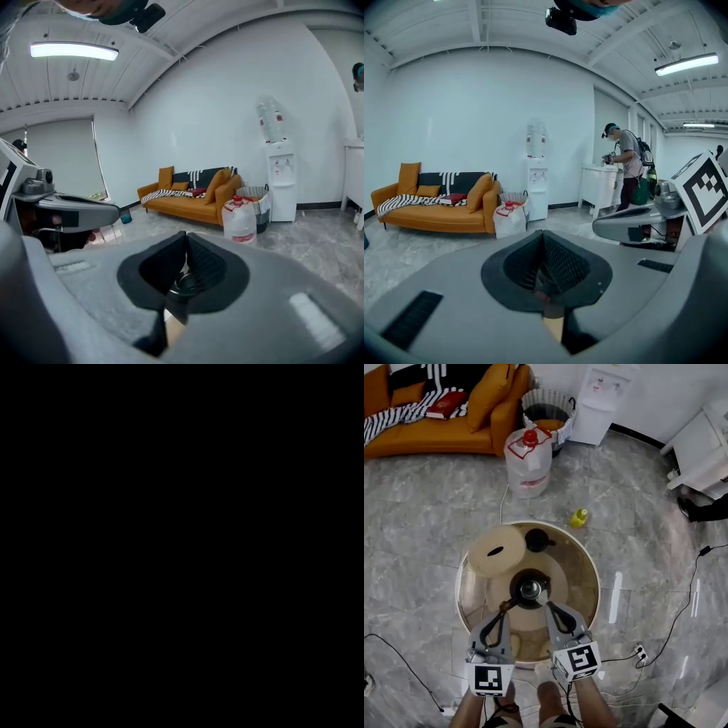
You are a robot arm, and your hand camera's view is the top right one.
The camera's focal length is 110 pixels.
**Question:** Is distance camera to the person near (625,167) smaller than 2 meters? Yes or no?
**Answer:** yes

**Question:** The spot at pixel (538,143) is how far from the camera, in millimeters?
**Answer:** 1317

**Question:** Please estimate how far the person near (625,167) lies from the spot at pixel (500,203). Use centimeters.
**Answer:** 160.5

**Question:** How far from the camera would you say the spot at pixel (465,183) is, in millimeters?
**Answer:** 1235

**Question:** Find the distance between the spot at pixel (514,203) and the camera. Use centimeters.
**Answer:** 91.9

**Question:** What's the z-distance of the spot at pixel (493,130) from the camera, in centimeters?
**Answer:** 129.8

